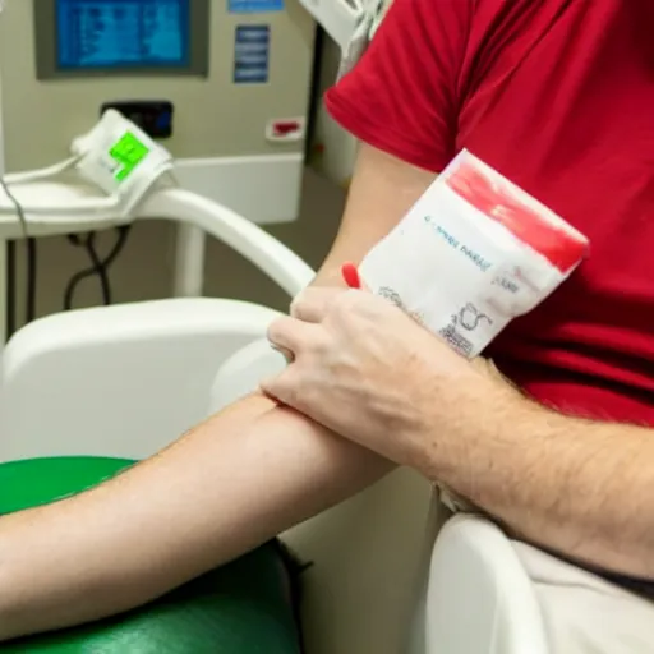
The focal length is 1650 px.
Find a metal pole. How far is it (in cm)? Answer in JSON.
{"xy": [189, 262], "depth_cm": 275.9}
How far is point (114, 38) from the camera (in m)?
2.63
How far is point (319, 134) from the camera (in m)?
2.94
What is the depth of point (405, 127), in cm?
215.9
